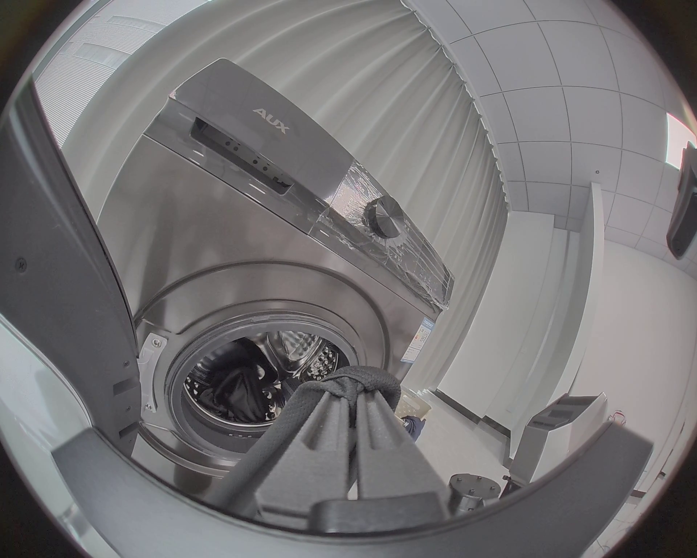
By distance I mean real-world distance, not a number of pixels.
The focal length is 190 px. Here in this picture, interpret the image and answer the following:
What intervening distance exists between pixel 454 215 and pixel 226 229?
152.9 cm

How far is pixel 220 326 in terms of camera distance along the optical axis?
7.27 inches

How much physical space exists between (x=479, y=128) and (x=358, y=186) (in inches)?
85.74

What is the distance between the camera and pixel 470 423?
1512 millimetres

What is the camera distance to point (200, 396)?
0.350 metres

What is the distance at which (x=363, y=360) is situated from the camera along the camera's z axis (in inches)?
12.88

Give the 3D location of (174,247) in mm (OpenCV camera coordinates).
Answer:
(-167, -30, 140)

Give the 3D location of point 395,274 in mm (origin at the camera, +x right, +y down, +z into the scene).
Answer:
(75, -7, 293)

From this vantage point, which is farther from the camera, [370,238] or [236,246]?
[370,238]

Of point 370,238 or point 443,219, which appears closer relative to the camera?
point 370,238

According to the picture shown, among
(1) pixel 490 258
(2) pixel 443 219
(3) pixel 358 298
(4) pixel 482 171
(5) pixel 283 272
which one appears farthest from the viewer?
(1) pixel 490 258

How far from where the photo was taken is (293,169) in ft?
0.563

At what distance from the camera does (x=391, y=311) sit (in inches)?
12.43

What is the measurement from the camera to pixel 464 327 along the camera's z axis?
2039 mm

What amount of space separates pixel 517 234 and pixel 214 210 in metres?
3.202

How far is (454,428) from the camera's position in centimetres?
132.7

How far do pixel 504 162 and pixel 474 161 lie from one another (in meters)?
0.869

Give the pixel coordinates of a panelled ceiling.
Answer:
(580,73)
